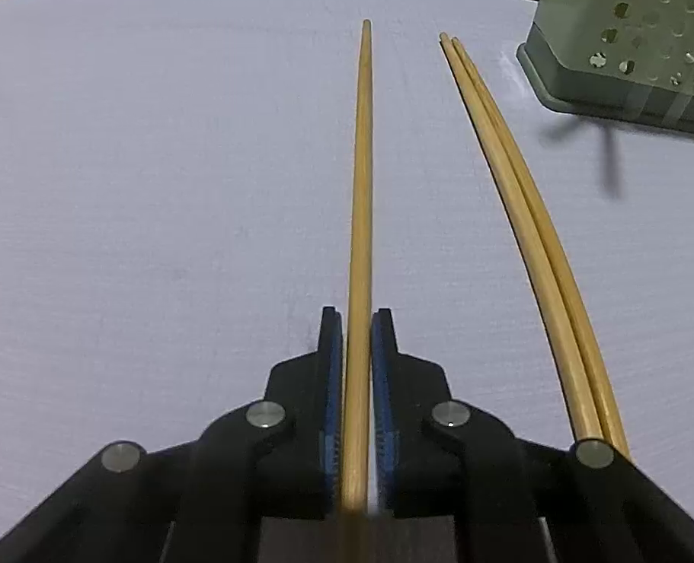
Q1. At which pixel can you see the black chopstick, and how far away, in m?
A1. not visible

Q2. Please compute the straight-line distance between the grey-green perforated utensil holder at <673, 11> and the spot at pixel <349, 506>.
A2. 0.234 m

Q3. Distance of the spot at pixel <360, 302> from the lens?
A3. 0.140 m

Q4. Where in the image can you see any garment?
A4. no garment in this image

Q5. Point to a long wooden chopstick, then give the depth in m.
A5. <360, 186>, 0.165 m

